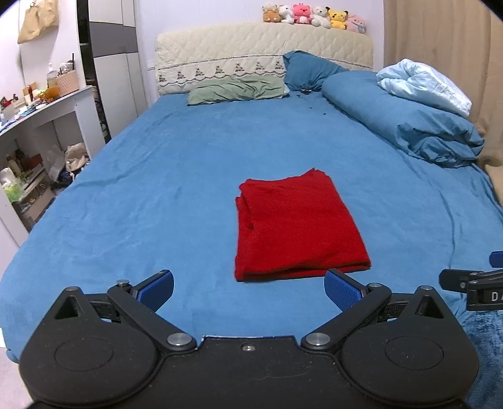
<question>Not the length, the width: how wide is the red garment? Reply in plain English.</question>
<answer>About 223 mm across.</answer>
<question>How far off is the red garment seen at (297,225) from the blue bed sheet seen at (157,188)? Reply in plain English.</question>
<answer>Around 369 mm, point to point.</answer>
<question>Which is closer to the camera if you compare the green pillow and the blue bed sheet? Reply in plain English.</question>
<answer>The blue bed sheet, by the look of it.</answer>
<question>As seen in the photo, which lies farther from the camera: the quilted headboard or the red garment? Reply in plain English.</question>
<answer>The quilted headboard is the farther one.</answer>
